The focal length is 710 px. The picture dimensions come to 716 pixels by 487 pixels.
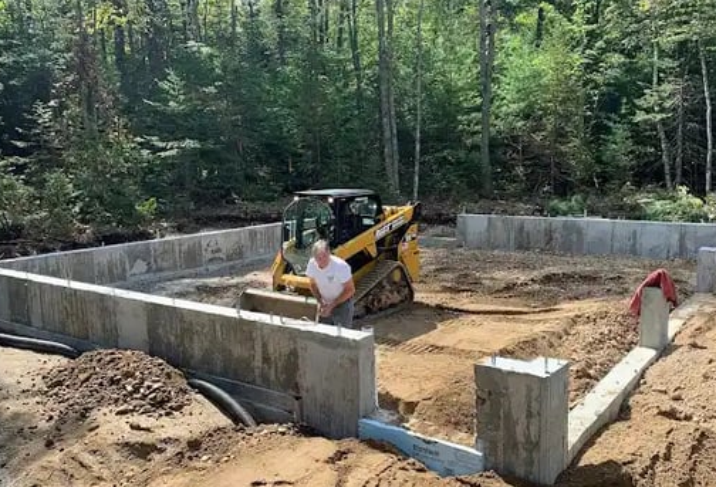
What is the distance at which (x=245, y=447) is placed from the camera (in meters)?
5.38

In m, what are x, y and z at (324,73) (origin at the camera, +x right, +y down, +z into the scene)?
(-1.13, -5.80, 24.51)

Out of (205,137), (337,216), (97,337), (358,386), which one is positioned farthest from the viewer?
(205,137)

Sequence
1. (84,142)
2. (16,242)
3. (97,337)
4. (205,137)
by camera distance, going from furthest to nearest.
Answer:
(205,137) → (84,142) → (16,242) → (97,337)

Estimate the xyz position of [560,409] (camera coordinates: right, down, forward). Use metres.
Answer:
(1.37, 1.13, 4.78)

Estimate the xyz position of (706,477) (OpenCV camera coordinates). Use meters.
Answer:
(2.48, 1.67, 4.97)

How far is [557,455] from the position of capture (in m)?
4.73

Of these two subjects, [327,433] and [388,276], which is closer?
[327,433]

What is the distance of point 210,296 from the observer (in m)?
11.7

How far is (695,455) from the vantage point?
5184mm

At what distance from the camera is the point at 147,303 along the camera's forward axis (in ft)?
24.1

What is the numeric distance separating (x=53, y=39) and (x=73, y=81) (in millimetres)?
4793

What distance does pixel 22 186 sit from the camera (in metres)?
16.3

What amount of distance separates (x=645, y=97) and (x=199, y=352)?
19.4 meters

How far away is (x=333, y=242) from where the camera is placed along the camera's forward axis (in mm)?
9790

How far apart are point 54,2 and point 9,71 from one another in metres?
3.69

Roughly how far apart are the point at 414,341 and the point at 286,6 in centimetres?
2902

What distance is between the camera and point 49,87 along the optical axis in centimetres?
2450

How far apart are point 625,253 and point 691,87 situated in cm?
975

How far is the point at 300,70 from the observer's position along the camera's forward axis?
78.4 feet

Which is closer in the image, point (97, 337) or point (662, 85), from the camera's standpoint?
point (97, 337)

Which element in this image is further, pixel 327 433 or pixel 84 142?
pixel 84 142

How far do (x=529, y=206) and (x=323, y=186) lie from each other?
6.82m
